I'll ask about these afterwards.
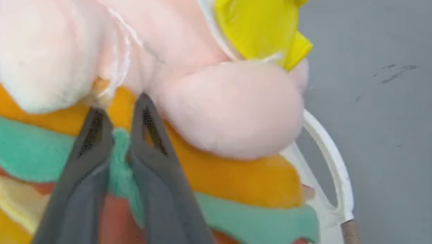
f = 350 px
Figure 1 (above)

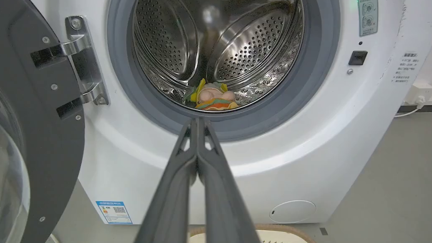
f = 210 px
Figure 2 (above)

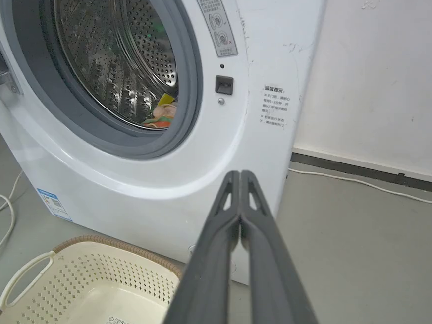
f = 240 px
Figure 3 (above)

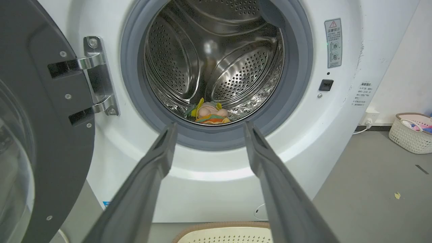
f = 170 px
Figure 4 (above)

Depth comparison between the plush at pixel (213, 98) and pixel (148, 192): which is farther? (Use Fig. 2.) The plush at pixel (213, 98) is further away.
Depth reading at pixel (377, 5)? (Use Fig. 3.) Somewhere near 58cm.
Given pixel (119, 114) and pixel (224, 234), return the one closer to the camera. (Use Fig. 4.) Pixel (119, 114) is closer.
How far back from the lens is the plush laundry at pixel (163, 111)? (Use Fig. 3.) I'd say 60cm.
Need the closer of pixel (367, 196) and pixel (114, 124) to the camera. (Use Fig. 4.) The closer one is pixel (114, 124).
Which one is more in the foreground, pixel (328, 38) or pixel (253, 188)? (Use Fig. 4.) It's pixel (328, 38).
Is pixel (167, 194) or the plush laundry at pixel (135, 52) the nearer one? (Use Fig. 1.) Pixel (167, 194), by the look of it.
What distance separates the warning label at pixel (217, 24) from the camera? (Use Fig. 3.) Around 26cm.
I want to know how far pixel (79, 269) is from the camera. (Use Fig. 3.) 54cm or so.
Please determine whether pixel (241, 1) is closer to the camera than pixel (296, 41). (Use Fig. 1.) Yes.
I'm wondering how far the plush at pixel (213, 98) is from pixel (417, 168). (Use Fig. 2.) I'd say 81cm.
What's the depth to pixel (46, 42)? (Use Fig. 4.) The depth is 19cm.
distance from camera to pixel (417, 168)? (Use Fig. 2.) That's 76cm.
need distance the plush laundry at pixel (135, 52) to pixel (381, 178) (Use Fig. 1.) Roughly 50cm.
